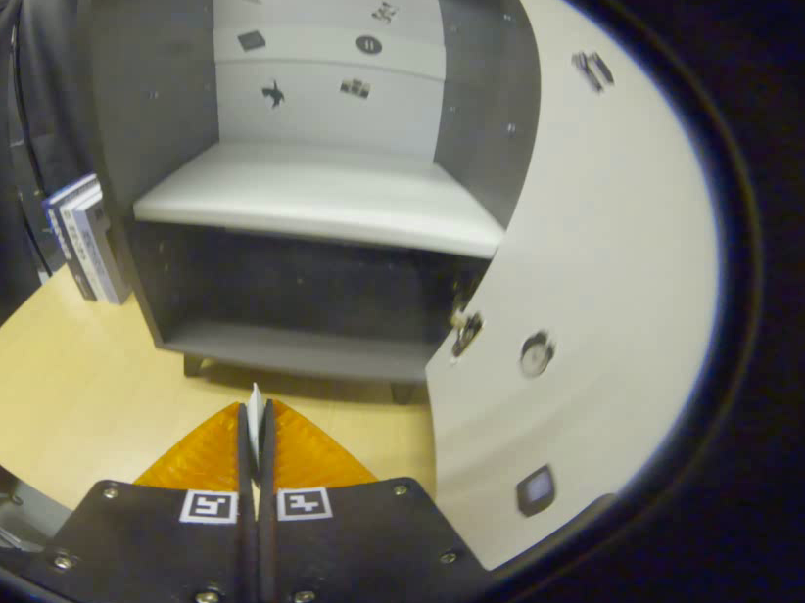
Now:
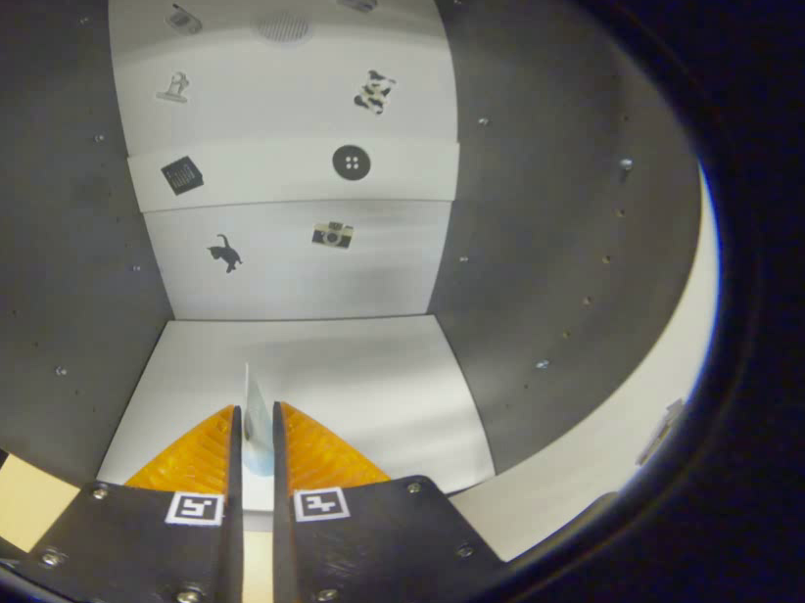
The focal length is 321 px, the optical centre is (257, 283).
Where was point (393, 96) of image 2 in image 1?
[397, 16]
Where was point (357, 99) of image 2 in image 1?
[374, 14]
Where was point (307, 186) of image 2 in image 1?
[338, 54]
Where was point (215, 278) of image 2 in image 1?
[262, 112]
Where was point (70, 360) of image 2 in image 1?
[156, 105]
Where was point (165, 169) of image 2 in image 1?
[240, 36]
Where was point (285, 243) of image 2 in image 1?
[319, 89]
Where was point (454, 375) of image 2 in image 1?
[458, 188]
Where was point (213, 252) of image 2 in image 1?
[264, 91]
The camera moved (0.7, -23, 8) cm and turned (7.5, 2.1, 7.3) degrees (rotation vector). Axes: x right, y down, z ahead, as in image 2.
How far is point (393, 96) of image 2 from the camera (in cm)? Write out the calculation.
Same point in image 1: (397, 16)
Lens distortion: too large to triangulate
Depth by eye ≈ 24.4 cm
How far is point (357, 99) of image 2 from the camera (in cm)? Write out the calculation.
Same point in image 1: (374, 14)
Lens distortion: too large to triangulate
Depth by eye ≈ 25.3 cm
